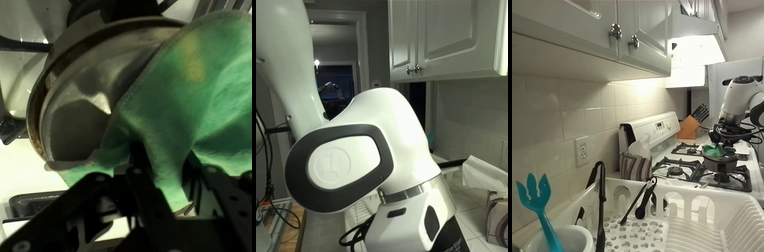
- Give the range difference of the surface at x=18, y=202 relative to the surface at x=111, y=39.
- 10.4 inches
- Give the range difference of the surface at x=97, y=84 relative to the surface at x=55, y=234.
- 2.1 inches
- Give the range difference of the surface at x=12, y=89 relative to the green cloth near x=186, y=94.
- 5.9 inches
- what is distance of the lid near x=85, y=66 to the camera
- 5.3 inches
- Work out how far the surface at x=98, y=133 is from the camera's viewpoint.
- 6.0 inches
